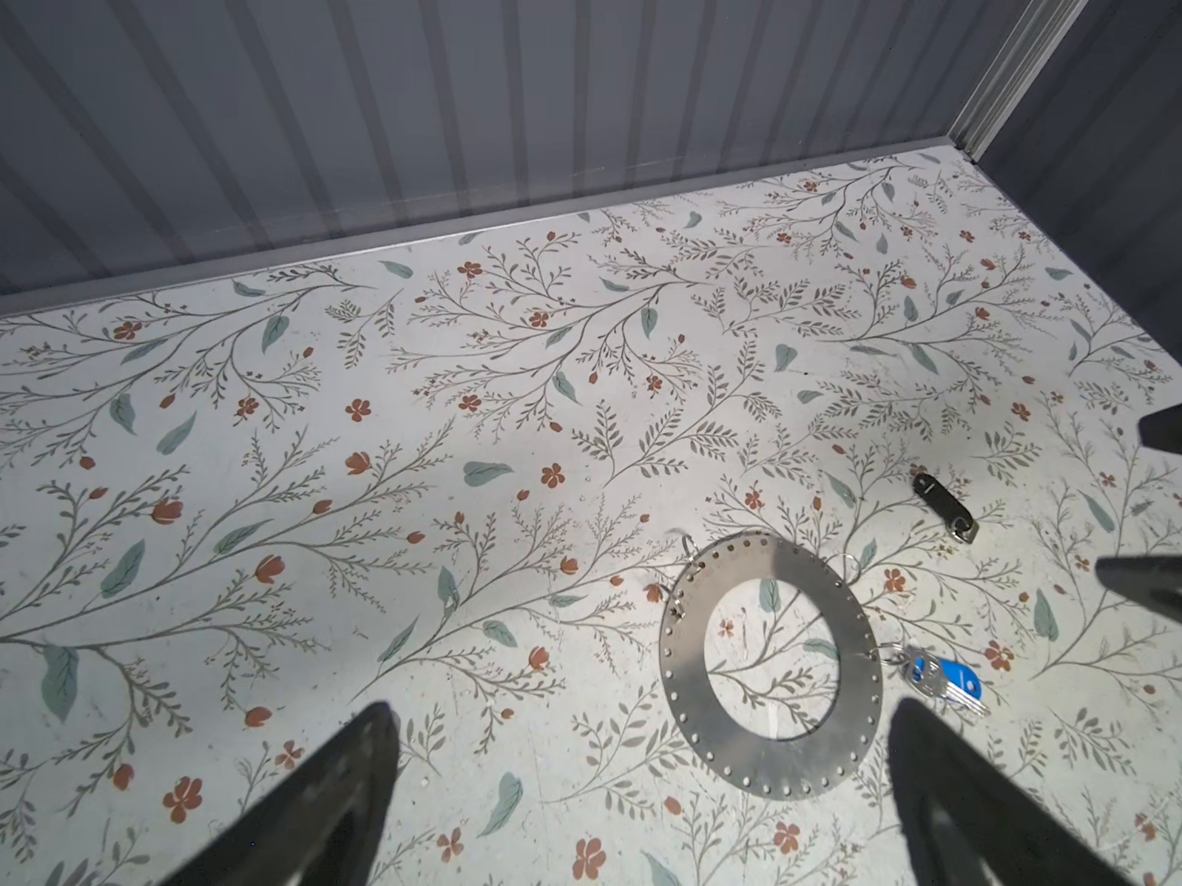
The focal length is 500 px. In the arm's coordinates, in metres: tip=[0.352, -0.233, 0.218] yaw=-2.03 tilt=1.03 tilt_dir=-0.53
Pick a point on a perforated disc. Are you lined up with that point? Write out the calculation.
Perforated disc: pixel (800, 765)
Where the gripper would land if lowered vertically: (590, 761)
Error right in the picture ≈ 0.119 m
Error up in the picture ≈ -0.003 m
Picture right, in the arm's axes = (cos(yaw), sin(yaw)) = (cos(-2.03), sin(-2.03)) = (-0.443, -0.896)
Picture up, in the arm's axes = (-sin(yaw), cos(yaw)) = (0.896, -0.443)
Move = error right × picture right + error up × picture up = 0.119 × (-0.443, -0.896) + (-0.003) × (0.896, -0.443) = (-0.055, -0.105) m
Goal = tip + move = (0.352, -0.233) + (-0.055, -0.105) = (0.297, -0.338) m
Distance to move = √((-0.055)² + (-0.105)²) = 0.119 m
Lined up (within 0.02 m)? 0.119 ≥ 0.02, so no
